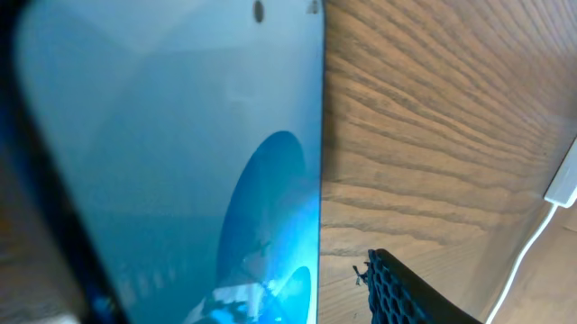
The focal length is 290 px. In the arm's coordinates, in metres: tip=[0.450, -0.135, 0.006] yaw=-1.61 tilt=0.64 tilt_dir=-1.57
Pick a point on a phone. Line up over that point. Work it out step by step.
Phone: pixel (163, 90)
Spot straight below the gripper: (268, 245)
Error right in the image ≈ -0.026 m
Error up in the image ≈ 0.057 m
Image right, in the arm's axes = (cos(yaw), sin(yaw)) = (cos(-1.61), sin(-1.61)) = (-0.039, -0.999)
Image up, in the arm's axes = (-sin(yaw), cos(yaw)) = (0.999, -0.039)
Move = error right × image right + error up × image up = -0.026 × (-0.039, -0.999) + 0.057 × (0.999, -0.039) = (0.058, 0.024) m
Goal = tip + move = (0.450, -0.135) + (0.058, 0.024) = (0.508, -0.111) m
Distance to move = √(0.058² + 0.024²) = 0.063 m
Lined up before moving (within 0.02 m)? 0.063 ≥ 0.02, so no
